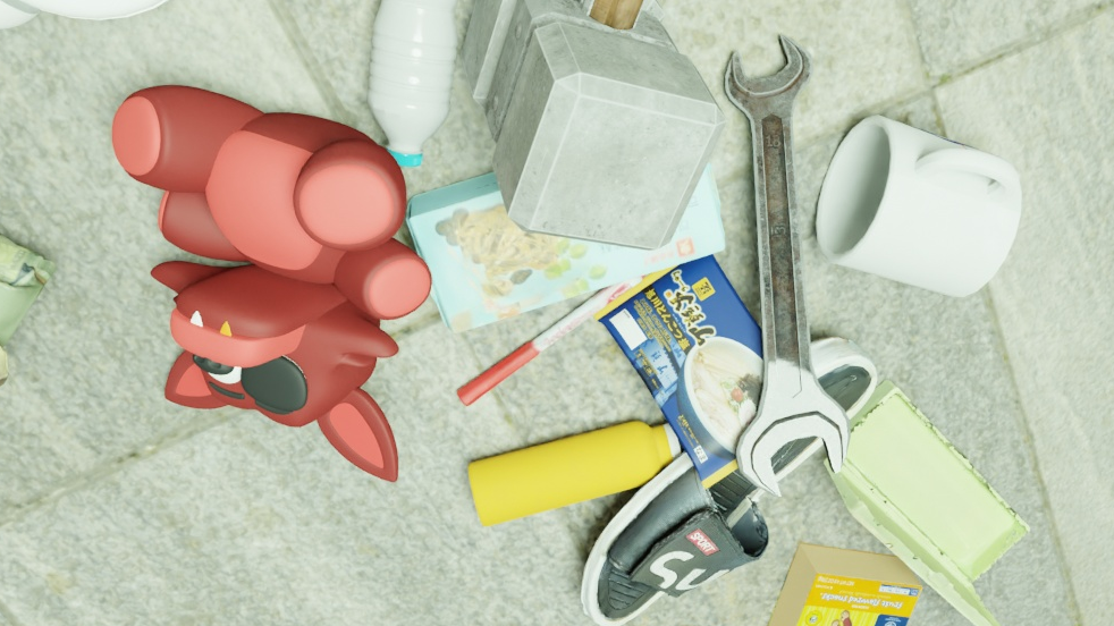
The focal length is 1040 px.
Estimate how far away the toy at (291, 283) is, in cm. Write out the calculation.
Edge pixels: (129, 97), (393, 480)
Actual size ≈ 24.9 cm
Apparent size = √((393 - 129)² + (480 - 97)²) = 465 px
Distance from the camera = focal length · actual size / apparent size = 1040 · 24.9 / 465 = 55.7 cm
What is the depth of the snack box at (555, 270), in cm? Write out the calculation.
Edge pixels: (426, 265), (714, 178)
Actual size ≈ 17.7 cm
Apparent size = √((714 - 426)² + (265 - 178)²) = 301 px
Distance from the camera = focal length · actual size / apparent size = 1040 · 17.7 / 301 = 61.2 cm
